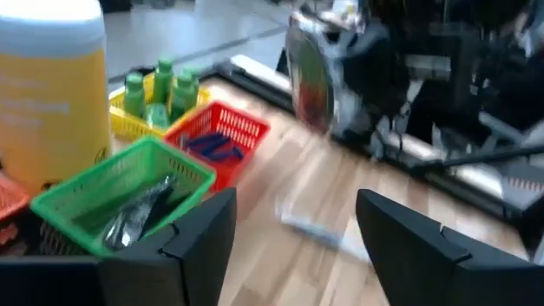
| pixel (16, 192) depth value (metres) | 0.26 |
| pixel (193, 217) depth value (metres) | 0.08 |
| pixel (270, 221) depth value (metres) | 0.40 |
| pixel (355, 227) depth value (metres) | 0.43 |
